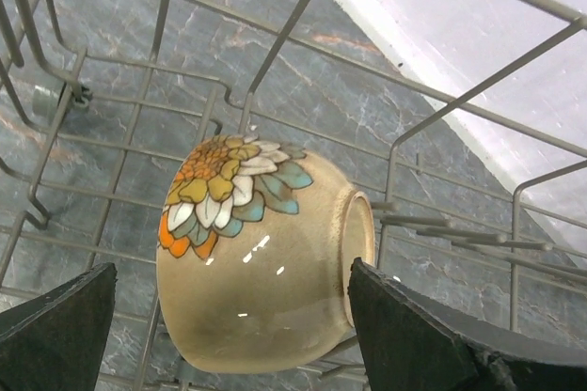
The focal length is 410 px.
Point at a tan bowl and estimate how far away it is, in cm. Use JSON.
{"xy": [266, 221], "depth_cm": 14.5}
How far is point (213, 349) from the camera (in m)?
0.157
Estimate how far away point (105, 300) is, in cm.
13.7
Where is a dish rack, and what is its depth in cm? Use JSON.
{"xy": [7, 82], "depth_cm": 17.8}
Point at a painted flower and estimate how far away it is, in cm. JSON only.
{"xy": [239, 177], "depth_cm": 15.3}
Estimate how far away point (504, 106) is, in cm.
35.2
